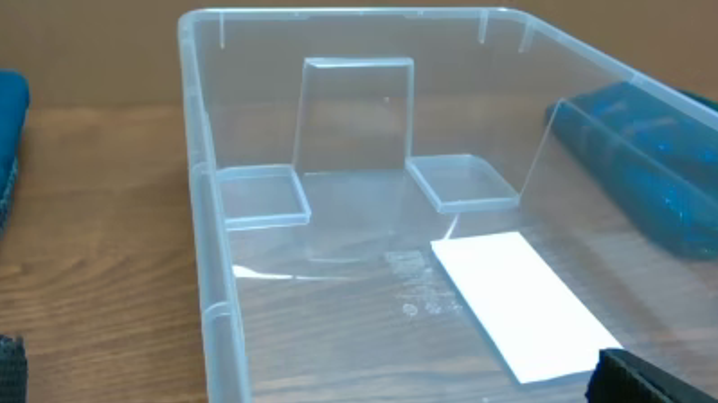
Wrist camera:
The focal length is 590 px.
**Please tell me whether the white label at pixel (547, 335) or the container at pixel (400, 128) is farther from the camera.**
container

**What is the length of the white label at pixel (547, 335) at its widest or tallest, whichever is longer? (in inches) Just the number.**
4.6

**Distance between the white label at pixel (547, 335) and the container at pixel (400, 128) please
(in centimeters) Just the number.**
20.5

